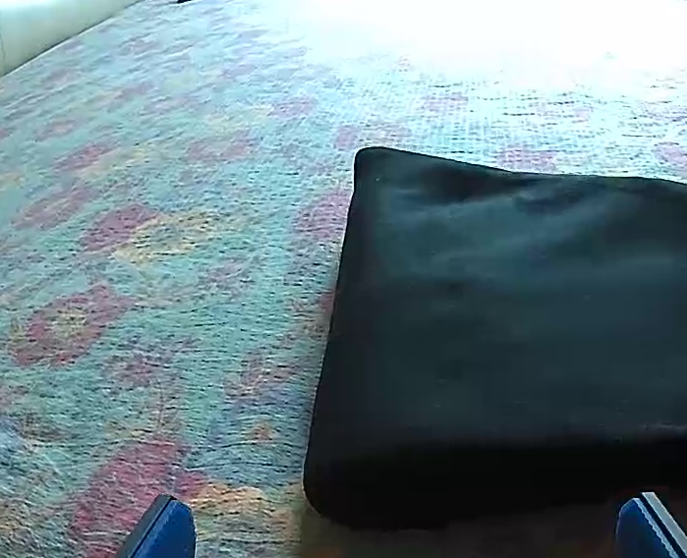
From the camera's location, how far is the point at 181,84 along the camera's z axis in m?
0.793

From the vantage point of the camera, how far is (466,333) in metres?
0.249

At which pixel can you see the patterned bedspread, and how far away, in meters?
[59,273], 0.408 meters

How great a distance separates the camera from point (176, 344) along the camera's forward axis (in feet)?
1.067

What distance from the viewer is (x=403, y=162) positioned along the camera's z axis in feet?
1.262

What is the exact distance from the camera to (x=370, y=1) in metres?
1.269

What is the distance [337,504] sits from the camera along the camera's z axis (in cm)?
21.8

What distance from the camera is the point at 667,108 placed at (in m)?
0.630

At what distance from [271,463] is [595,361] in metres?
0.146

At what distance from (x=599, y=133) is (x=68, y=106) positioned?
0.711 m

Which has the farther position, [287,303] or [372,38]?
[372,38]

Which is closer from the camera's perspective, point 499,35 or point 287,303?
point 287,303

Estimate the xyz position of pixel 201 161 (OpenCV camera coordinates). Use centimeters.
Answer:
(-13.2, -11.0, 54.5)

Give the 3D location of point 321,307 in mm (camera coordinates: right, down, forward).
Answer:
(-12, 16, 343)

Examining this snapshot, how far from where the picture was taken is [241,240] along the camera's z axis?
413 mm

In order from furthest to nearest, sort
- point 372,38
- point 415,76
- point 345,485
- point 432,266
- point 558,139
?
point 372,38 > point 415,76 > point 558,139 > point 432,266 > point 345,485

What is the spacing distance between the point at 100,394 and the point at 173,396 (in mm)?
44

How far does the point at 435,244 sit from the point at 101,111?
61.0cm
